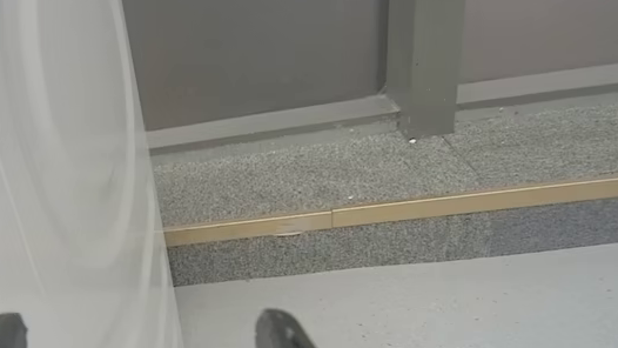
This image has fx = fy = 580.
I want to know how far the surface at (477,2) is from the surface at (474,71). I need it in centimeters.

12.8 centimeters

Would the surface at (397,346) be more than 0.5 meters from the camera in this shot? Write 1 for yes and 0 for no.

1

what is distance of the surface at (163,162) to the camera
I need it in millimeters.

1162 millimeters

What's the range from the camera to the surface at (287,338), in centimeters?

10.0 centimeters

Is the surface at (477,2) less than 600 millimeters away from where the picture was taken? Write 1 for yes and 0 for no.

0

